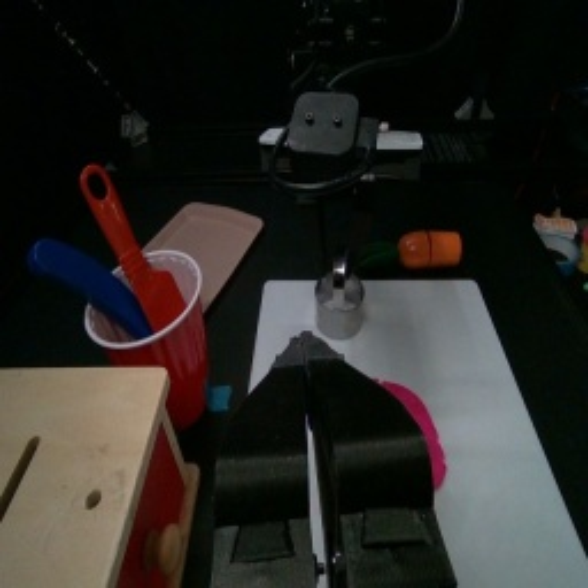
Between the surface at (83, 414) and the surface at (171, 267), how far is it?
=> 13.6 cm
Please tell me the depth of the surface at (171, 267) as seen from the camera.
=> 34.6 cm
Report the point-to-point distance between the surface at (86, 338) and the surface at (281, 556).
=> 44.7 cm
